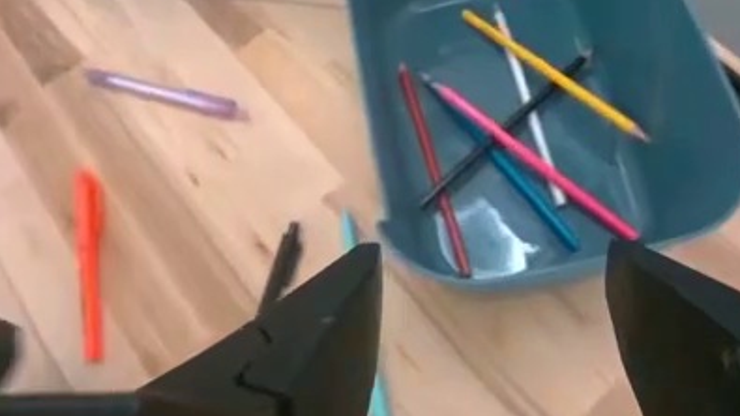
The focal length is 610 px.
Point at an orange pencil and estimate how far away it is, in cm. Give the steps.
Location: (87, 182)
Endpoints: (88, 171), (88, 360)
Size in the image = 360 - 171 = 189 px
Real size ≈ 13.5 cm
Depth = focal length × real size / size in the image = 610 × 13.5 / 189 = 43.6 cm
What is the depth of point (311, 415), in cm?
6.7
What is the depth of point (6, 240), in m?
0.431
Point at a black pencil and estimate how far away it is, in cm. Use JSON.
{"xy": [474, 158], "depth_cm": 41.6}
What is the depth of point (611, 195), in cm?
40.3
